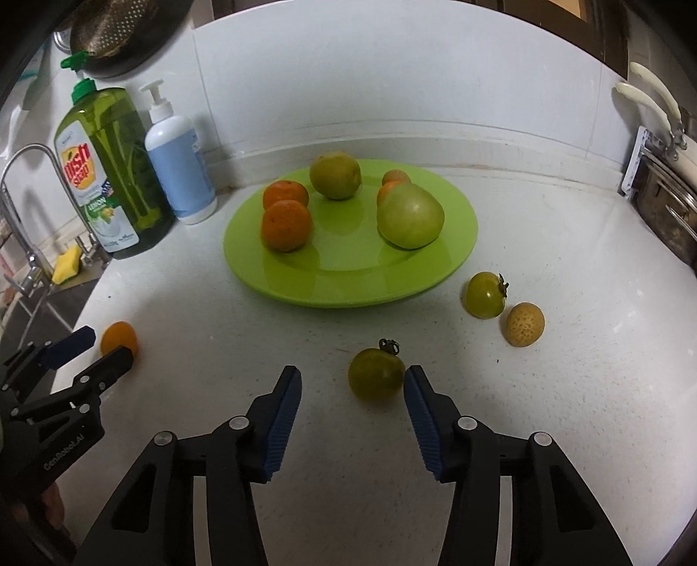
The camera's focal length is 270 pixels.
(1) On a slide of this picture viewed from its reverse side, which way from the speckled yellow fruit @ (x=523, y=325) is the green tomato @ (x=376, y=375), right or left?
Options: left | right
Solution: right
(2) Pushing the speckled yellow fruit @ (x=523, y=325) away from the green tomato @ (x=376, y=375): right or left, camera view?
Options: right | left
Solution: right
